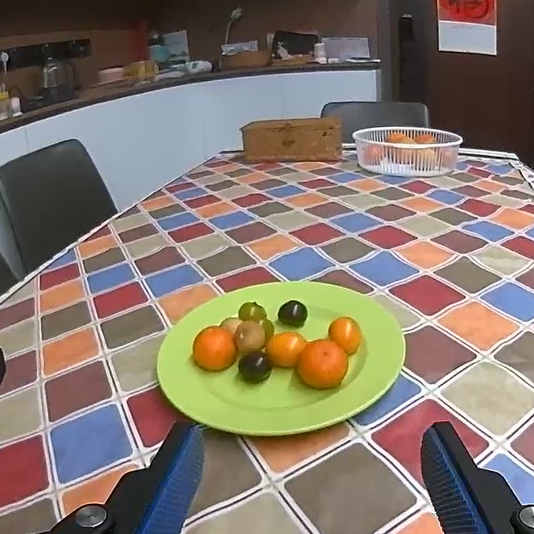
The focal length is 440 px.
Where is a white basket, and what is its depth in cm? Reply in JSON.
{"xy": [407, 159], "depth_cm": 92.2}
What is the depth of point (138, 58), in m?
2.080
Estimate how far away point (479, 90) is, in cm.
215.6
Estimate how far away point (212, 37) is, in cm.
209.9
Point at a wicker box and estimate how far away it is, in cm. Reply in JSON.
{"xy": [267, 140], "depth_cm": 107.9}
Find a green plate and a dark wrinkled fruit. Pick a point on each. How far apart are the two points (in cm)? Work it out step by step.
Green plate: at (275, 406), depth ≈ 34.5 cm
Dark wrinkled fruit: at (255, 367), depth ≈ 36.3 cm
Offset across the image ≈ 3.4 cm
Depth offset = 36.3 − 34.5 = 1.8 cm
Total distance = √(offset across the image² + depth offset²) = √(3.4² + 1.8²) = 3.8 cm
